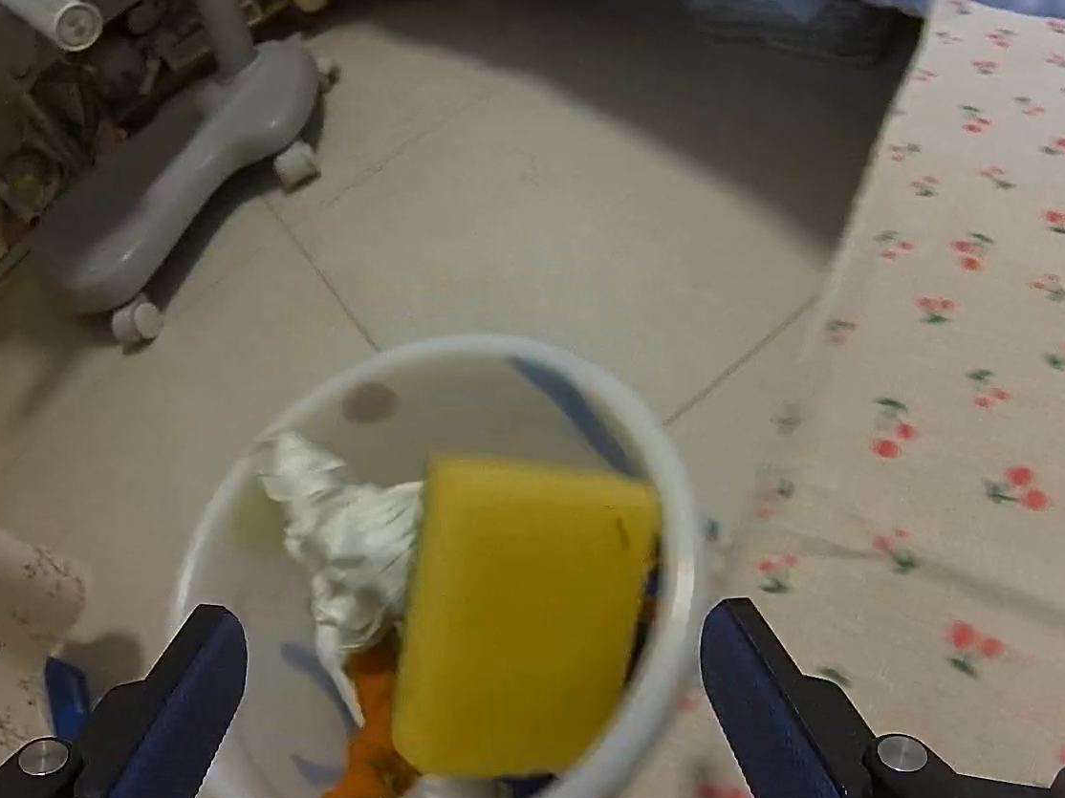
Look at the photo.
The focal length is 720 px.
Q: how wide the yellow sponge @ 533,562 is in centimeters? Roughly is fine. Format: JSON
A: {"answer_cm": 6}
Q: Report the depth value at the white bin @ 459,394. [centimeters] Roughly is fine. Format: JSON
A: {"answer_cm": 28}
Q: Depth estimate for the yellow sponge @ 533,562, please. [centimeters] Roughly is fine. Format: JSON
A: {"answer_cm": 18}
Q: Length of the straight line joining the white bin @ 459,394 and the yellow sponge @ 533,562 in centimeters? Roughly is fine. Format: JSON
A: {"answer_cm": 11}
